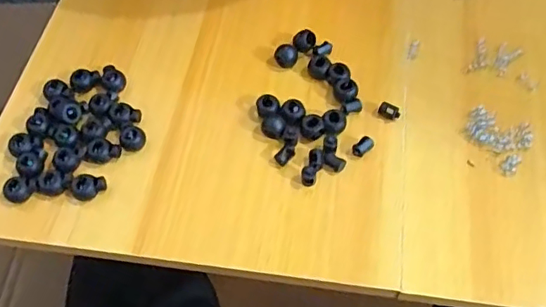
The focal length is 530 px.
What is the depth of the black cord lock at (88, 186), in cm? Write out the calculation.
Edge pixels: (69, 187), (106, 187)
True span ~ 2.5 cm
Span in the image = 106 - 69 = 37 px
Depth = focal length * true span / span in the image = 530 * 2.5 / 37 = 35.8 cm
